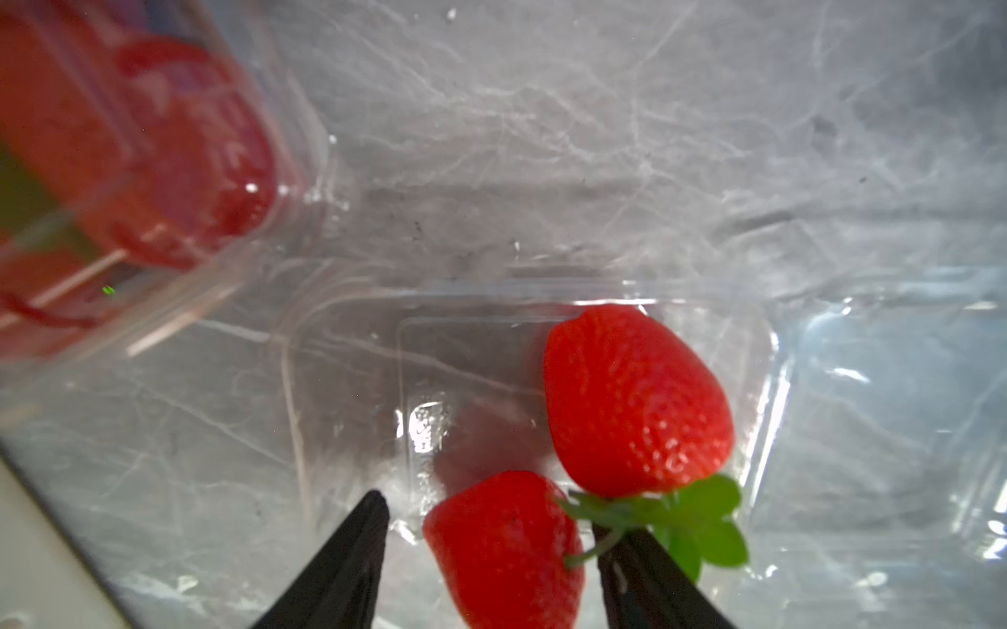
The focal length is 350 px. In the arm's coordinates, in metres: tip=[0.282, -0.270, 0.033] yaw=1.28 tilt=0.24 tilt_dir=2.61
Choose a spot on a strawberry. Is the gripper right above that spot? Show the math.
Strawberry: at (501, 533)
Going straight down, the gripper lands at: (494, 508)
Error right in the picture ≈ 0.002 m
Error up in the picture ≈ -0.003 m
Picture right, in the arm's axes = (cos(yaw), sin(yaw)) = (cos(1.28), sin(1.28)) = (0.287, 0.958)
Picture up, in the arm's axes = (-sin(yaw), cos(yaw)) = (-0.958, 0.287)
Move = error right × picture right + error up × picture up = 0.002 × (0.287, 0.958) + (-0.003) × (-0.958, 0.287) = (0.003, 0.001) m
Goal = tip + move = (0.282, -0.270) + (0.003, 0.001) = (0.285, -0.269) m
Distance to move = √(0.003² + 0.001²) = 0.003 m
Lined up (within 0.02 m)? 0.003 < 0.02, so yes
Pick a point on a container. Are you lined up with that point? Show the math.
Container: at (858, 370)
Going straight down, the gripper lands at: (494, 508)
Error right in the picture ≈ 0.114 m
Error up in the picture ≈ 0.029 m
Picture right, in the arm's axes = (cos(yaw), sin(yaw)) = (cos(1.28), sin(1.28)) = (0.287, 0.958)
Picture up, in the arm's axes = (-sin(yaw), cos(yaw)) = (-0.958, 0.287)
Move = error right × picture right + error up × picture up = 0.114 × (0.287, 0.958) + 0.029 × (-0.958, 0.287) = (0.005, 0.118) m
Goal = tip + move = (0.282, -0.270) + (0.005, 0.118) = (0.287, -0.152) m
Distance to move = √(0.005² + 0.118²) = 0.118 m
Lined up (within 0.02 m)? 0.118 ≥ 0.02, so no
